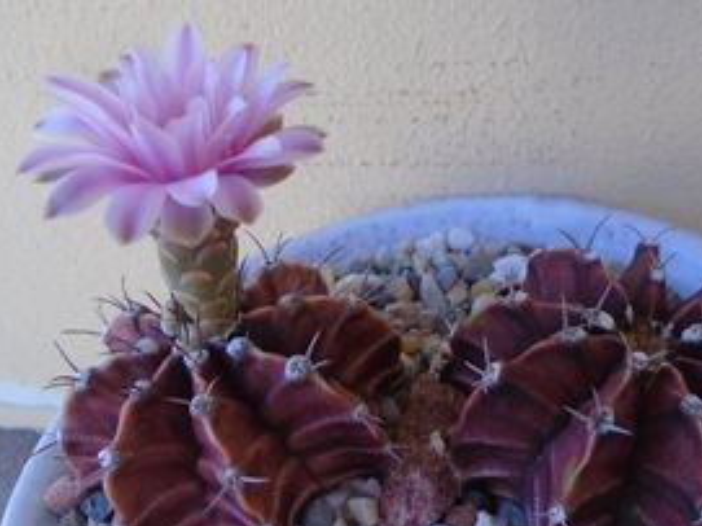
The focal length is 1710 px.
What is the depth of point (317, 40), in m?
0.340
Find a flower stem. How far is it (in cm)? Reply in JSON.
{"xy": [200, 286], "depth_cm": 27.6}
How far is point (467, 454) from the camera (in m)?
0.285
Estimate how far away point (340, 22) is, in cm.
33.6
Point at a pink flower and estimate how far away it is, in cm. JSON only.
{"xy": [172, 141], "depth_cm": 25.2}
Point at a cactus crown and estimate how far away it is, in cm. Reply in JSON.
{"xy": [633, 410], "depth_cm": 27.1}
